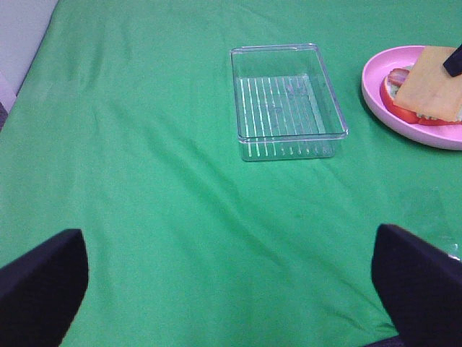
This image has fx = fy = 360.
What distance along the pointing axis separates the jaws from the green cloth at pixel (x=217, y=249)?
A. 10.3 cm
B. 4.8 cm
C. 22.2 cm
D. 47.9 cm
C
